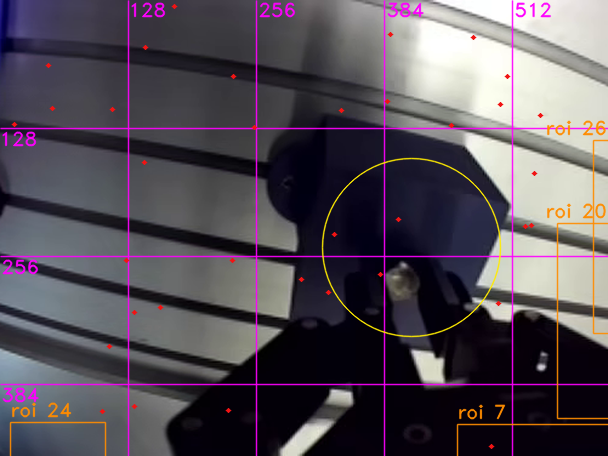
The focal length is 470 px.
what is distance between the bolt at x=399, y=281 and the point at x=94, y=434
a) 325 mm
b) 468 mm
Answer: a)
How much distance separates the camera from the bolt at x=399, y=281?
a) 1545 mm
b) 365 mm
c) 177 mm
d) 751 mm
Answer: c)
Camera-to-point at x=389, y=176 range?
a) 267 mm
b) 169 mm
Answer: b)
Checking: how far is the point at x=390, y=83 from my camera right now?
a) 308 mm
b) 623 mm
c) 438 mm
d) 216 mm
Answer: d)
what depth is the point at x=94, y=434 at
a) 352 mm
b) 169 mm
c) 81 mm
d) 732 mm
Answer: a)
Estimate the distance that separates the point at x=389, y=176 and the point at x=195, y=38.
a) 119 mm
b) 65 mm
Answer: a)
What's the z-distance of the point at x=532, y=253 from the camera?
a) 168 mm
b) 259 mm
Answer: b)
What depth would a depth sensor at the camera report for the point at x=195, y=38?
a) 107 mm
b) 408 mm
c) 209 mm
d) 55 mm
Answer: c)
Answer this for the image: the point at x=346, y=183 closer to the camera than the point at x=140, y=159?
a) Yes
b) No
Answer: a)
